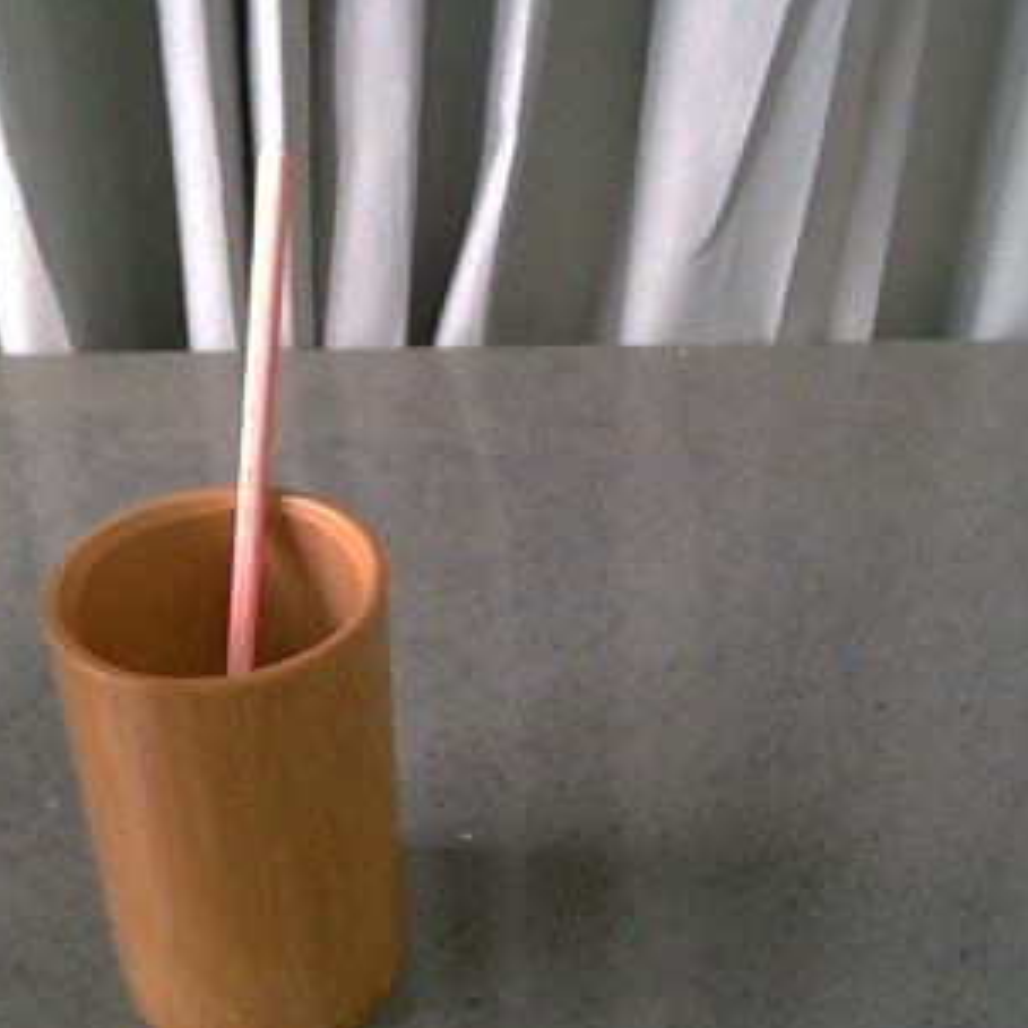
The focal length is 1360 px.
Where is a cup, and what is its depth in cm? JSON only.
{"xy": [235, 792], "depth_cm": 30.1}
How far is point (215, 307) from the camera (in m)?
0.705
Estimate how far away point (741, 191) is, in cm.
65.2
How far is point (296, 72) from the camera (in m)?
0.628
